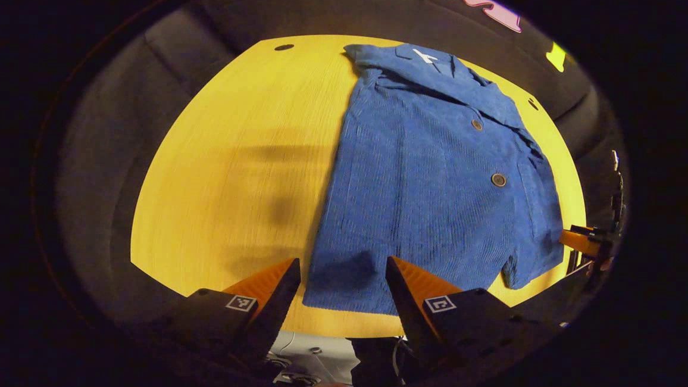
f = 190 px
Now find how far point (234, 89) is from the table located at (230, 173).

Roughly 22.8cm

What depth does the camera see the table located at (230, 173) at?

Roughly 21.0cm

Is it more than 30cm from the camera to the blue garment located at (432, 179)? (Y/N)

N

